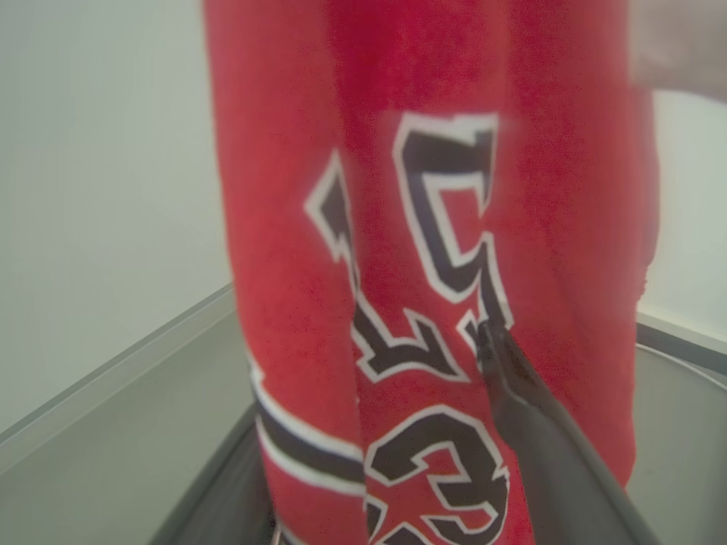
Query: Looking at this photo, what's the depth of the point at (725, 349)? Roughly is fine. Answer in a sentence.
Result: From the lens, the point at (725, 349) is about 20 in away.
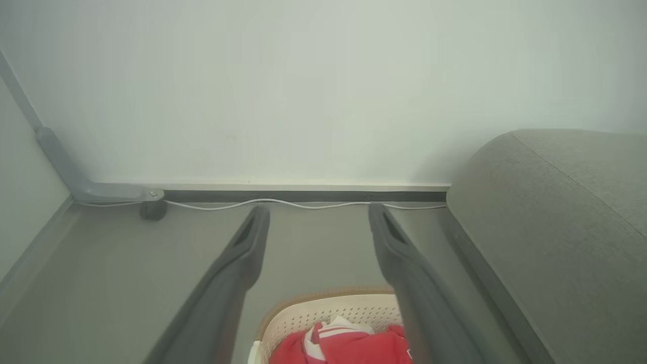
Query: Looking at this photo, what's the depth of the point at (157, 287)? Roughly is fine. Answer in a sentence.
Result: From the lens, the point at (157, 287) is about 20 in away.
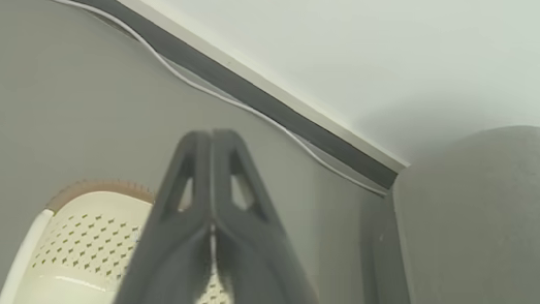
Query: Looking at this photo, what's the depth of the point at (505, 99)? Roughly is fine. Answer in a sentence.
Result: From the lens, the point at (505, 99) is about 33 in away.
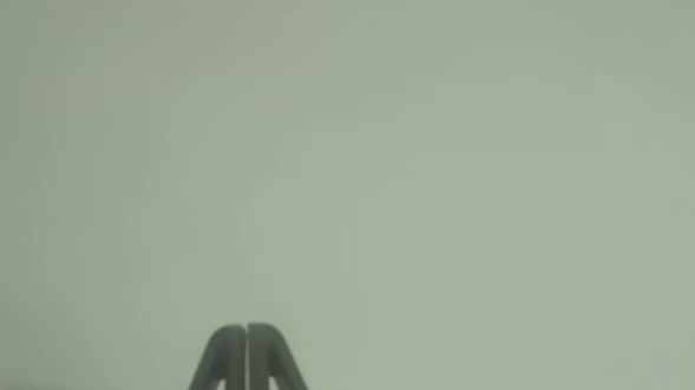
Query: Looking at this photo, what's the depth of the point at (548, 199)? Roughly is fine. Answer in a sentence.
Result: From the lens, the point at (548, 199) is about 27 in away.
